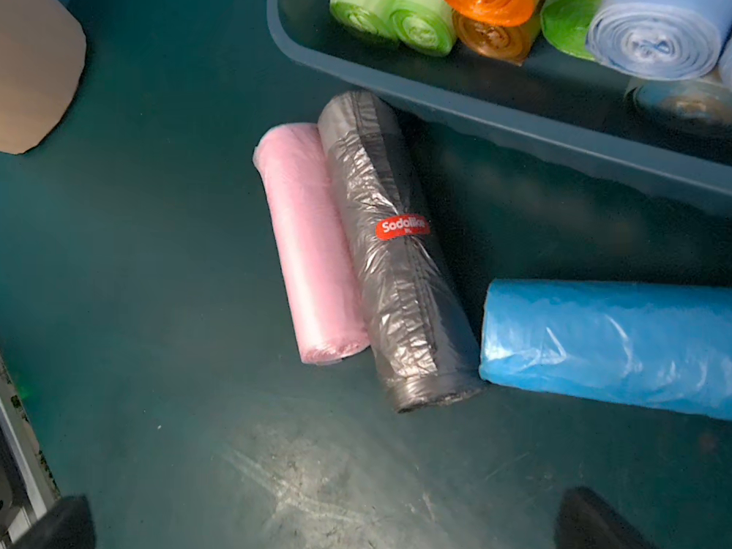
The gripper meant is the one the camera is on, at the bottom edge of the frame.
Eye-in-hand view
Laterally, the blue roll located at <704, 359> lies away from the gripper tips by one hundred thirty-one millimetres right.
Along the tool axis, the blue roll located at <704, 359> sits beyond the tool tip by seventy-three millimetres.
